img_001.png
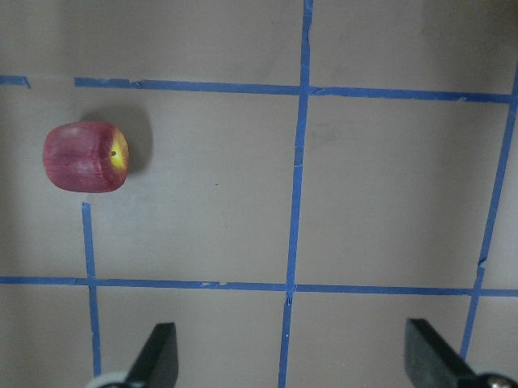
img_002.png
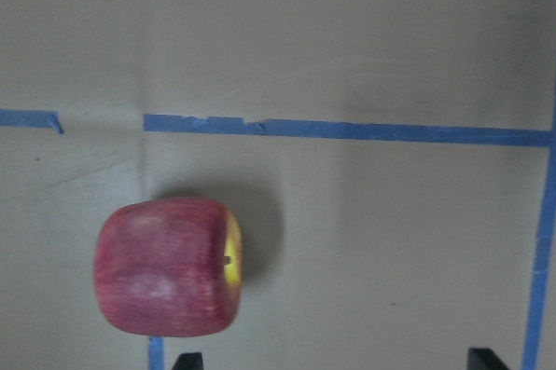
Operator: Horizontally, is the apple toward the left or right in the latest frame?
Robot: Left
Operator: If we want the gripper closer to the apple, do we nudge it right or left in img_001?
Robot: Left
